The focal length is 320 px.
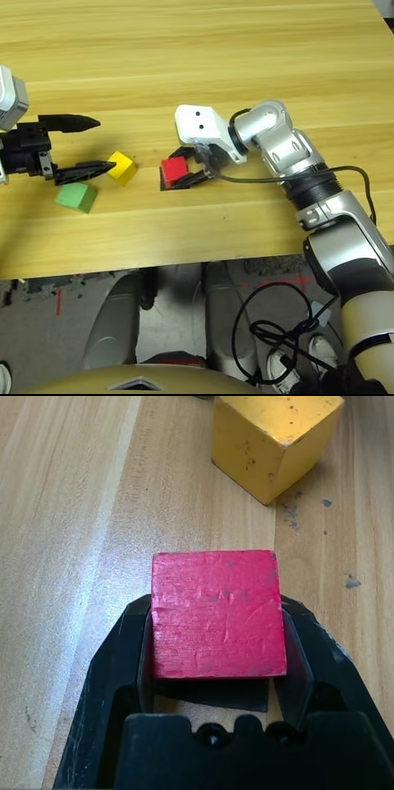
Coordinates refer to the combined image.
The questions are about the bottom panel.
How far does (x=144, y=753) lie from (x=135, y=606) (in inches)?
2.36

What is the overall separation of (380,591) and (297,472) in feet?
0.226

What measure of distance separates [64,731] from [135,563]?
0.256ft

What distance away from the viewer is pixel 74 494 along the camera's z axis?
0.540ft

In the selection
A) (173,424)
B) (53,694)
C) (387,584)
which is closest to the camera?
(53,694)

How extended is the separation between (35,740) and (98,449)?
14.9cm

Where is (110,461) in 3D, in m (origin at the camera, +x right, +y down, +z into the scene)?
(-0.047, -0.072, 0.173)

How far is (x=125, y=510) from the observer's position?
0.532 ft

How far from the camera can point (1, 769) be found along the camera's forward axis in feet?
0.385

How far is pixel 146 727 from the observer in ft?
0.201

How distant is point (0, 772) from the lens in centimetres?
11.7

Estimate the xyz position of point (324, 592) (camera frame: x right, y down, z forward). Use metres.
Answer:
(0.058, 0.000, 0.150)

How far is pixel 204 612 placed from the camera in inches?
4.23

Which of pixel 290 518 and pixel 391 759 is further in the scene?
pixel 290 518

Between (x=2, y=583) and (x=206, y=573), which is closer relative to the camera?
(x=206, y=573)

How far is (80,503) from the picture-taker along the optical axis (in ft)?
0.534

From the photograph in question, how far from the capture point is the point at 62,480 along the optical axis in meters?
0.168
